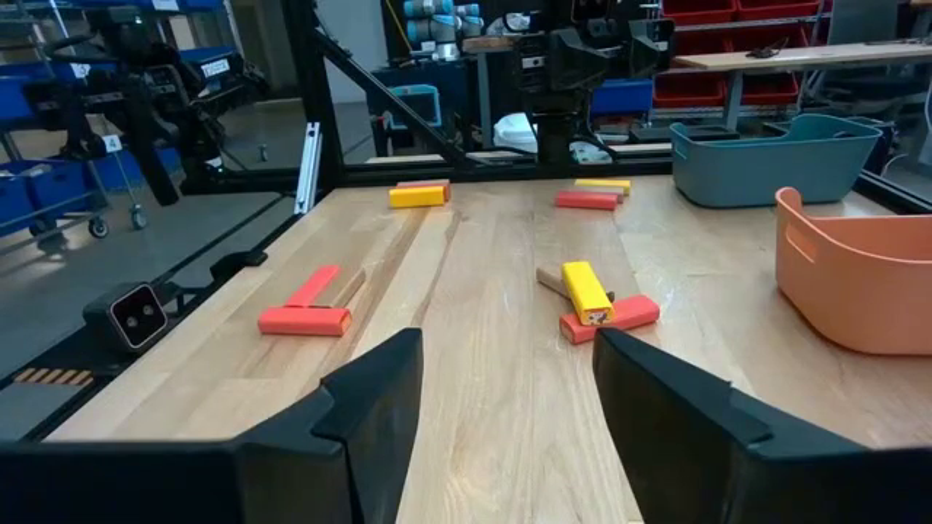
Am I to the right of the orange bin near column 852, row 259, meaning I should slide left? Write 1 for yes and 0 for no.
0
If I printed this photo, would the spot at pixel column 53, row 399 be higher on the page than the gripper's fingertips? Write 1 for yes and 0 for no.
0
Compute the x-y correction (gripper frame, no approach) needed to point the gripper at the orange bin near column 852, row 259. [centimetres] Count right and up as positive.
[22.6, -4.3]
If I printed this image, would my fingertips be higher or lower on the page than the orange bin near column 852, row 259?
lower
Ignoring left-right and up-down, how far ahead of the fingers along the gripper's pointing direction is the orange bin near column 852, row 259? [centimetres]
17.5
